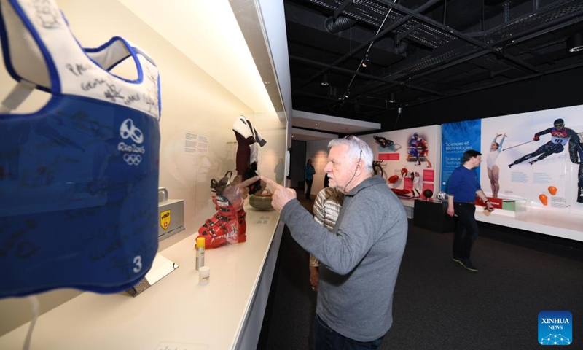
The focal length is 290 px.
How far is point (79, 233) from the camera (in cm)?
108.5
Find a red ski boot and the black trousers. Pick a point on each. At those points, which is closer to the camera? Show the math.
Red ski boot: at (223, 224), depth: about 226.1 cm
Black trousers: at (464, 229), depth: about 409.5 cm
Compare the depths: 226.1 < 409.5
Closer: red ski boot
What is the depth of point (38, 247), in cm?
105.1
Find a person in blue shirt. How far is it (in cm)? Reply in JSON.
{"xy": [465, 206], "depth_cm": 396.1}
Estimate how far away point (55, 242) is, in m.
1.07
